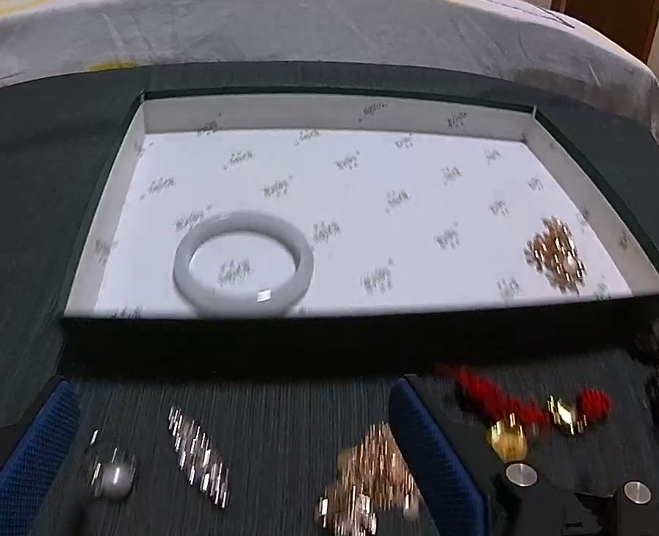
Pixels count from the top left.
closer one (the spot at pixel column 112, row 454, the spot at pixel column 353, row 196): The spot at pixel column 112, row 454.
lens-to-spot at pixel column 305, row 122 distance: 33.0 centimeters.
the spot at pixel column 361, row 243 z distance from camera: 25.1 centimeters.
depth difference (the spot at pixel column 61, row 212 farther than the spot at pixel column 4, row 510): 18.6 centimeters.
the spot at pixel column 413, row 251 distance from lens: 25.2 centimeters.
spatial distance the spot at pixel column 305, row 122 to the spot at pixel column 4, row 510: 31.6 centimeters.
